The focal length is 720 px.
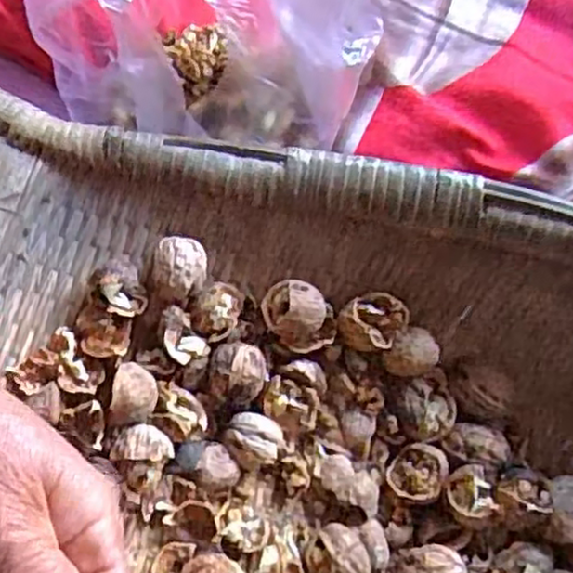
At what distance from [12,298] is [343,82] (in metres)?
0.23

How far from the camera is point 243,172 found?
1.274 feet

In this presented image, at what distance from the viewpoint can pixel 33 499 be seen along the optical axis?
0.22m

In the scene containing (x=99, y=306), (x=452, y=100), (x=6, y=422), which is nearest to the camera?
(x=6, y=422)

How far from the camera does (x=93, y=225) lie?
388mm

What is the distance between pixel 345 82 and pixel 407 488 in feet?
0.78

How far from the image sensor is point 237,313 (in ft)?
1.29

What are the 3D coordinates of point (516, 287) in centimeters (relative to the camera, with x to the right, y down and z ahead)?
(12.4, 0.0, 41.9)

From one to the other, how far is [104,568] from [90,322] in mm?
152

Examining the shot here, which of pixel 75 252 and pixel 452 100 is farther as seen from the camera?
pixel 452 100

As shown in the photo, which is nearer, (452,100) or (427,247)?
(427,247)

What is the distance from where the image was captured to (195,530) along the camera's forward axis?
36.0 cm

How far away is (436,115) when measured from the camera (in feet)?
1.59

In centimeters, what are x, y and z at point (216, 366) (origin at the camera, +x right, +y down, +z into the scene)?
(-3.8, 4.2, 37.9)

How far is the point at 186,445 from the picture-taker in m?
0.37

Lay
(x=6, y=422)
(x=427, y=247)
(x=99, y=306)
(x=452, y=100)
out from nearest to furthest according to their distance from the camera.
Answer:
(x=6, y=422) < (x=99, y=306) < (x=427, y=247) < (x=452, y=100)

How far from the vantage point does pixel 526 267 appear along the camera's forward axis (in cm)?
40.9

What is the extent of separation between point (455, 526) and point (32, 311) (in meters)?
0.26

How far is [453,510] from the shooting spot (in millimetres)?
406

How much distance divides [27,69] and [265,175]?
9.33 inches

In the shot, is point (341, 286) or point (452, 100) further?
point (452, 100)

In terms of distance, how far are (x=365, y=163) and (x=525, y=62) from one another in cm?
18.1

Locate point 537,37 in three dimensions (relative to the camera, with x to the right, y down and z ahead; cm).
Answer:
(16.8, -17.1, 51.9)
